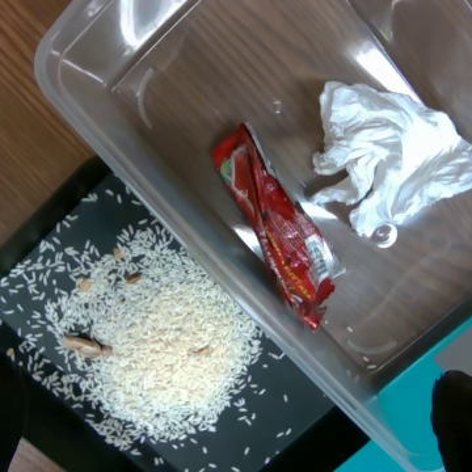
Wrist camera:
> how long is the thing, the crinkled red snack wrapper
(a) 3.6 cm
(b) 6.9 cm
(c) 13.0 cm
(d) 1.9 cm
(c)
> Report the depth value at the white tissue.
(a) 25.8 cm
(b) 56.7 cm
(a)
